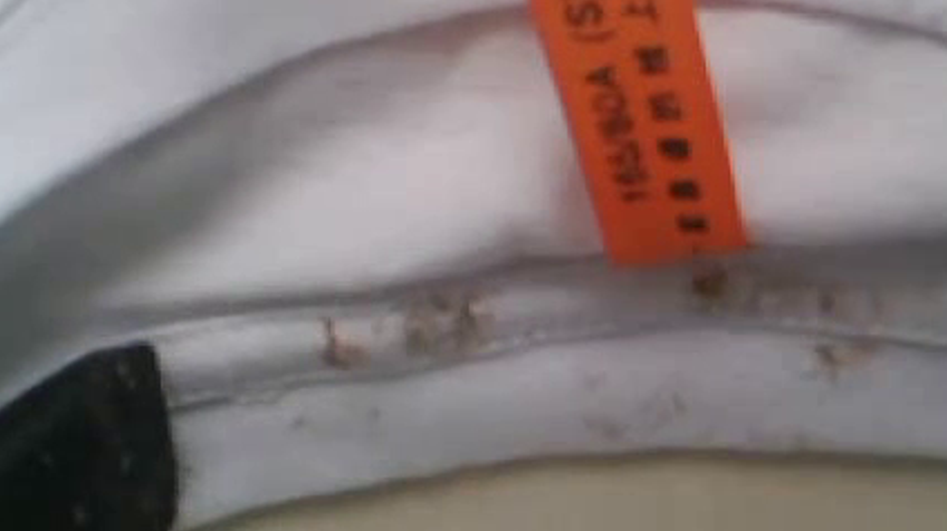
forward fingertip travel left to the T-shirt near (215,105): 0.8cm.
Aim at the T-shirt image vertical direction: Up.
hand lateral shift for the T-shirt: Left by 4.0cm.
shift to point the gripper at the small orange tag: Right by 0.1cm and up by 4.8cm.
